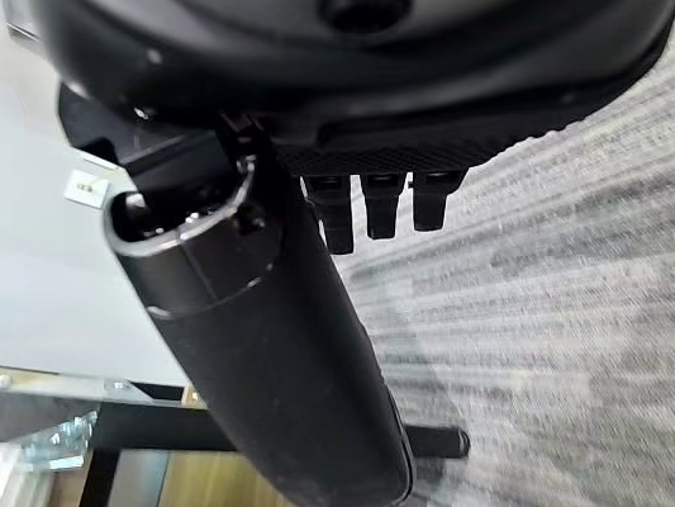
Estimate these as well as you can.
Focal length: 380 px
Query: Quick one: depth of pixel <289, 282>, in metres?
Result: 0.063 m
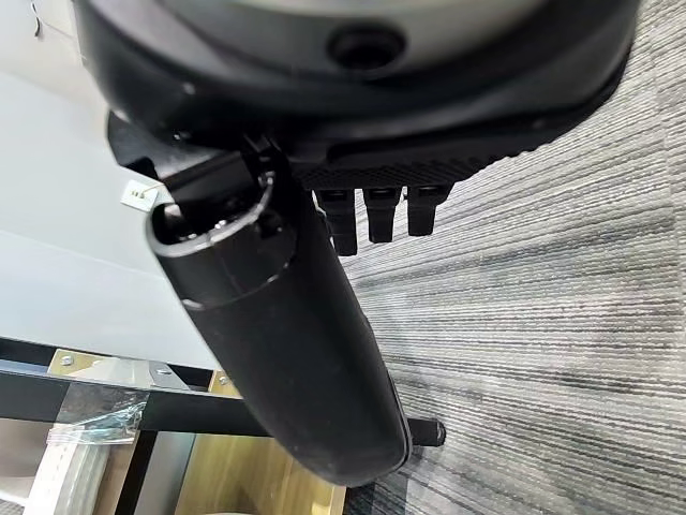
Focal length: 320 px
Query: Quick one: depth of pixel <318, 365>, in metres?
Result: 0.069 m
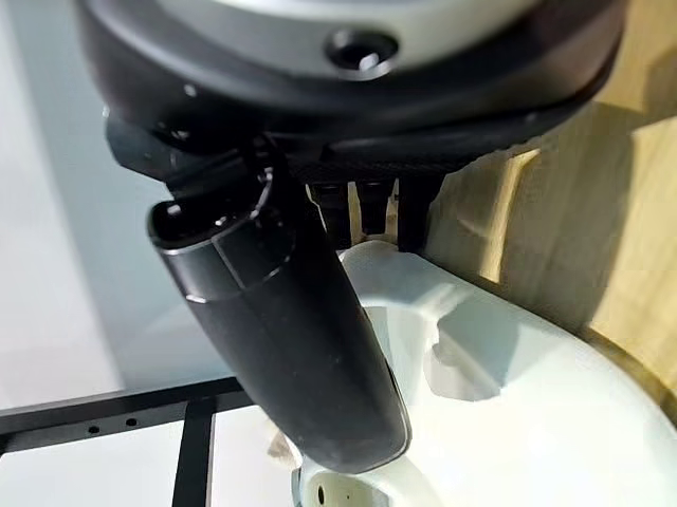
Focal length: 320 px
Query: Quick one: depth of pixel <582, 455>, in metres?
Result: 0.082 m
